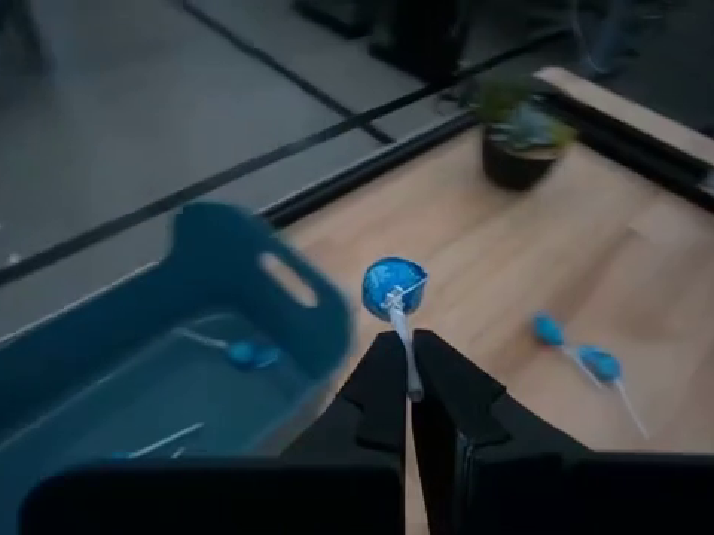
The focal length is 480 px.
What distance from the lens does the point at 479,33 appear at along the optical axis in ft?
9.355

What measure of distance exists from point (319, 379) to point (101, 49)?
2736mm

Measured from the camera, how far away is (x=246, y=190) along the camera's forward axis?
1853mm

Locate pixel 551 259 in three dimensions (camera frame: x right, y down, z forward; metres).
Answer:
(0.213, -0.009, 0.531)

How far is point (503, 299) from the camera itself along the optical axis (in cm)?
48.6

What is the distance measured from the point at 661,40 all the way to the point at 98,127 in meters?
3.254

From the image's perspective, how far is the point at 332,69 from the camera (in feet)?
8.320

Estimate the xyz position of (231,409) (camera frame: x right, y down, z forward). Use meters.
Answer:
(-0.100, 0.113, 0.380)

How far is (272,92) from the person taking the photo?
7.658 ft

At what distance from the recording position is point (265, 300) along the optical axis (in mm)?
402

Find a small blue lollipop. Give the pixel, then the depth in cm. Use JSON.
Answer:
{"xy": [393, 286], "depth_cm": 12.4}

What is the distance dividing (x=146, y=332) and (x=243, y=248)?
11.3 centimetres

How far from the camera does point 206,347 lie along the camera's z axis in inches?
16.32

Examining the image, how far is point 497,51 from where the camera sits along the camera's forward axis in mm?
2723

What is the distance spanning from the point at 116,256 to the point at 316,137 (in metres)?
0.975

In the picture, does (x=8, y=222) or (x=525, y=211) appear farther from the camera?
(x=8, y=222)

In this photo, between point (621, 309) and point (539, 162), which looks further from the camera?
point (539, 162)

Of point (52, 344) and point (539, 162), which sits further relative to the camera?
point (539, 162)
